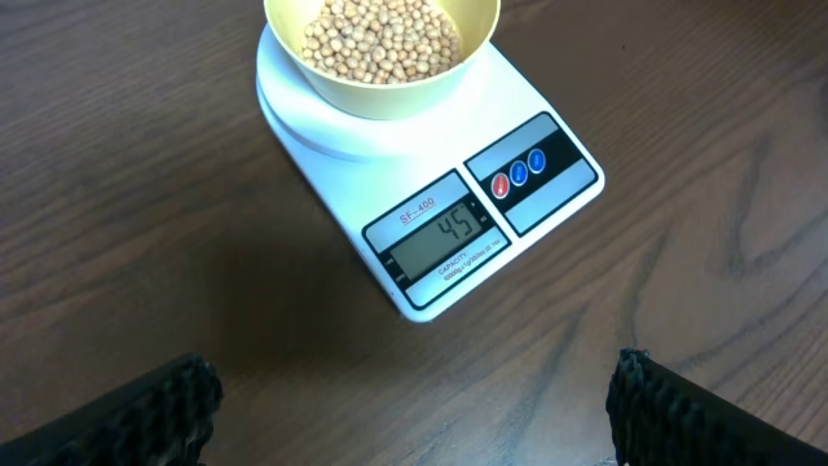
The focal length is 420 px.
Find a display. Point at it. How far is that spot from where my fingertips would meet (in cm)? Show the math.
Where the fingertips would meet: at (412, 382), depth ≈ 9.5 cm
Display: at (453, 228), depth ≈ 23.9 cm
Ahead = object depth − fingertip depth = 23.9 − 9.5 = 14.4 cm
Right of the fingertips ≈ 2.2 cm
Down from the fingertips ≈ -3.7 cm
Total distance = √(ahead² + right² + down²) = √(14.4² + 2.2² + (-3.7)²) = 15.0 cm
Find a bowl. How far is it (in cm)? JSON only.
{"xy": [369, 101], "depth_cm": 20.6}
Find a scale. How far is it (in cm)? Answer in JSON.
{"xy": [446, 185], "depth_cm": 24.5}
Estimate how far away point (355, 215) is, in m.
0.235
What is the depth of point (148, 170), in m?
0.262
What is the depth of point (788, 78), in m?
0.311
